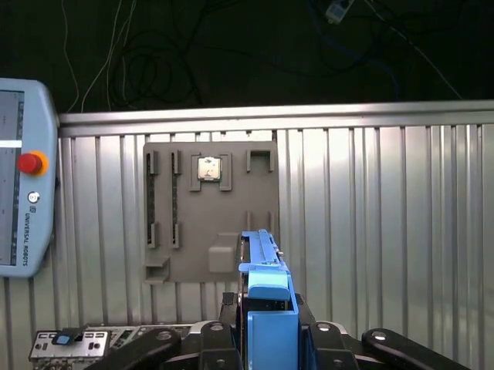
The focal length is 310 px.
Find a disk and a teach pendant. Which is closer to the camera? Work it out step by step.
Disk: at (262, 255), depth: about 17.0 cm
Teach pendant: at (24, 193), depth: about 44.8 cm
Comparison: 17.0 < 44.8
Closer: disk
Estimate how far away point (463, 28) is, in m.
1.292
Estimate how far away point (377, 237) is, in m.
0.479
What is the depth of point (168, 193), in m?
0.469
